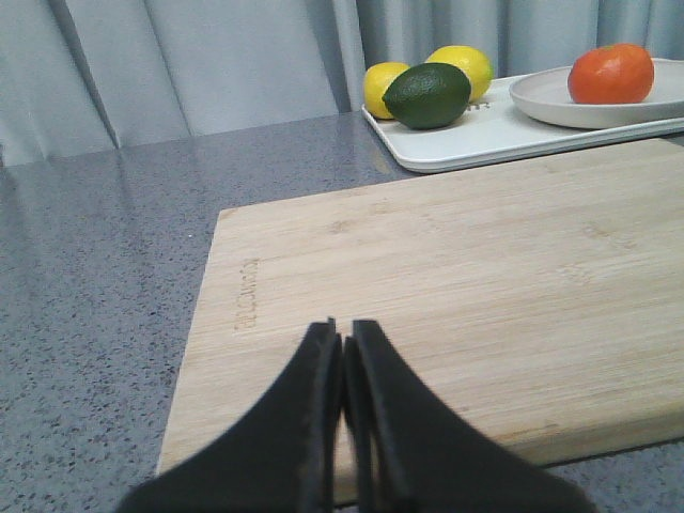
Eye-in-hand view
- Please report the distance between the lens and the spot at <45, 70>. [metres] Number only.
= 0.59
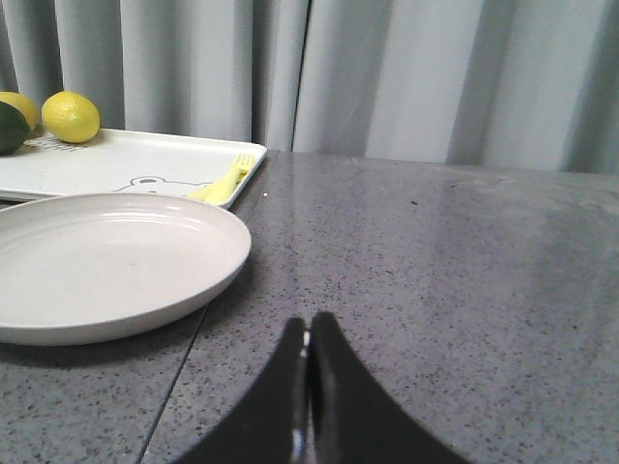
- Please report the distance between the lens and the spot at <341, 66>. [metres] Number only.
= 0.63
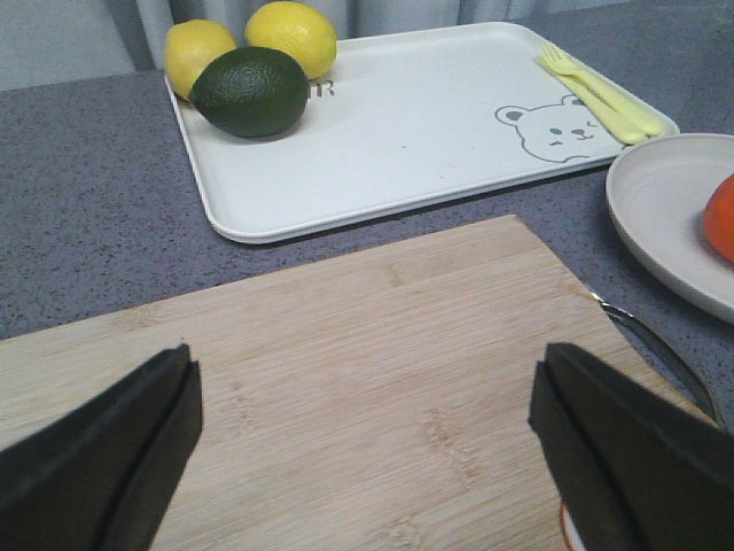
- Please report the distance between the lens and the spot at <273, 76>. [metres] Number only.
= 0.40
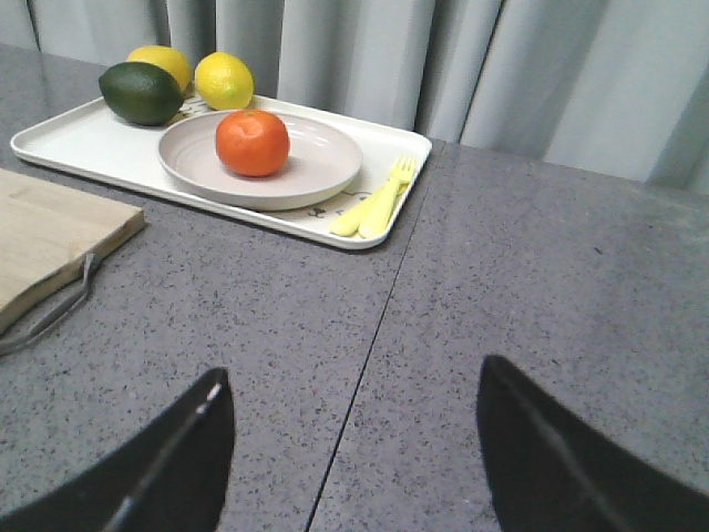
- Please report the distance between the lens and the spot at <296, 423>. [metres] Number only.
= 0.30
